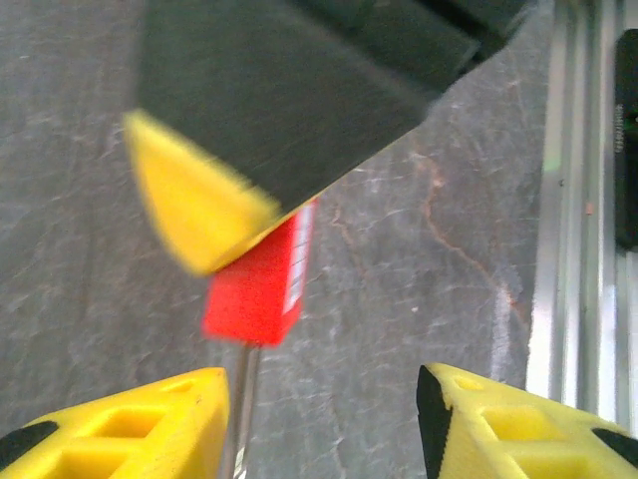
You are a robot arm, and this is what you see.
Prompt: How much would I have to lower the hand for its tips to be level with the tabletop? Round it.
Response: The tool tip's height over the tabletop is 16 cm.

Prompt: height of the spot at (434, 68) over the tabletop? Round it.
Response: Measured up from the tabletop, the spot at (434, 68) is at 21 cm.

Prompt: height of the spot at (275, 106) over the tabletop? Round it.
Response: Relative to the tabletop, the height of the spot at (275, 106) is 20 cm.

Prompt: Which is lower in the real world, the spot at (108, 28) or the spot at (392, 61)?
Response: Of the spot at (108, 28) and the spot at (392, 61), the spot at (108, 28) is lower.

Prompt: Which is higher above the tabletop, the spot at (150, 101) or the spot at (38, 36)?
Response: Of the spot at (150, 101) and the spot at (38, 36), the spot at (150, 101) is higher.

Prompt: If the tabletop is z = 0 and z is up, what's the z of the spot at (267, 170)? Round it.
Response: The spot at (267, 170) is 20 cm above the tabletop.

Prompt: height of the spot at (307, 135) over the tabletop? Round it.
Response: Measured up from the tabletop, the spot at (307, 135) is at 20 cm.

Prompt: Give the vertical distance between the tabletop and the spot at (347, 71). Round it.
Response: Measured up from the tabletop, the spot at (347, 71) is at 21 cm.

